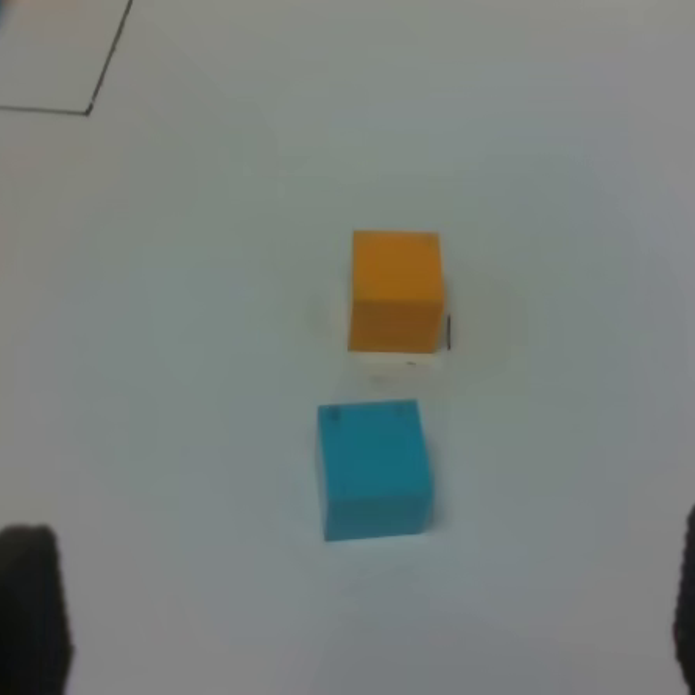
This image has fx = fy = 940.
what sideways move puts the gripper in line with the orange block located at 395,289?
My estimate is 2.7 centimeters right.

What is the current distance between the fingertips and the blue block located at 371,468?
Around 24.0 centimeters, I'd say.

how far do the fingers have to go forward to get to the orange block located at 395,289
28.5 centimeters forward.

